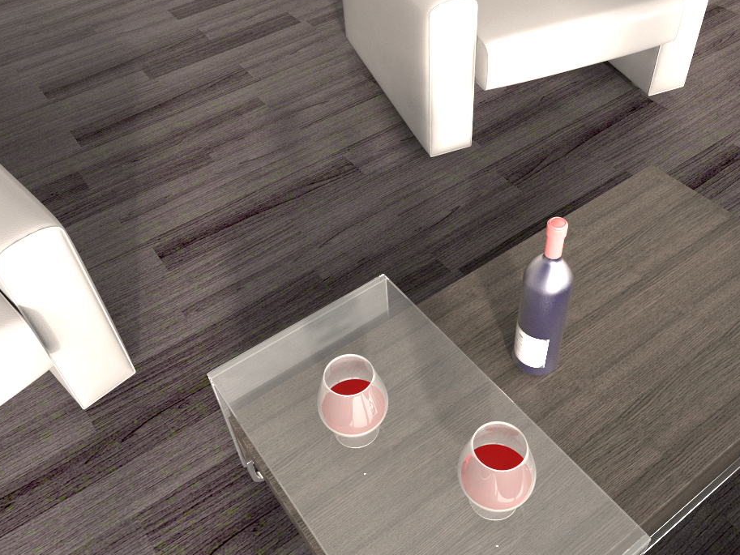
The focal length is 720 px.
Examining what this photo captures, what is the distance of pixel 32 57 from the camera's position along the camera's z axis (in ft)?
9.33

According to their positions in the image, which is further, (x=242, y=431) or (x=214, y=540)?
(x=214, y=540)

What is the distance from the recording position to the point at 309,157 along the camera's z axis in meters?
2.30

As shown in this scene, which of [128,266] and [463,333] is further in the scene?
[128,266]

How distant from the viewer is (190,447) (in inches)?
63.9

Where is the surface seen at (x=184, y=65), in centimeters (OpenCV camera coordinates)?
(-71, -82, 274)

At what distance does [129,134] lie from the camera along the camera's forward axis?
8.03 ft

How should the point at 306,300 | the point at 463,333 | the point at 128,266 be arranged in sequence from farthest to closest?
the point at 128,266, the point at 306,300, the point at 463,333

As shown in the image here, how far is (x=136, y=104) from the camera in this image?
2.57m

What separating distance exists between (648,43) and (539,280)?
125 cm

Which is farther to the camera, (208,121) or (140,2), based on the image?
(140,2)

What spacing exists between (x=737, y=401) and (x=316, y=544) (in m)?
0.81

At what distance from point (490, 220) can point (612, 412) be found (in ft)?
2.75

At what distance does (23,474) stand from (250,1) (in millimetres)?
2197

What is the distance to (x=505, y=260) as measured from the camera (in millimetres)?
1603

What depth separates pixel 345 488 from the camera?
3.79 feet

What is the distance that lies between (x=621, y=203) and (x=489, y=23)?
668 mm

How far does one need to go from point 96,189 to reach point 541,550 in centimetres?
176

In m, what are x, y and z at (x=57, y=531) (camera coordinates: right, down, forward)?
(-0.64, 0.52, 1.51)

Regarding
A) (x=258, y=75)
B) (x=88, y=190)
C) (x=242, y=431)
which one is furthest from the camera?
(x=258, y=75)

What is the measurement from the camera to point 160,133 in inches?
96.2

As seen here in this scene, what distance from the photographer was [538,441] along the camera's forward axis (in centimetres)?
119

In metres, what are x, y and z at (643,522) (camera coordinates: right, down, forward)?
(0.45, 0.40, 1.19)
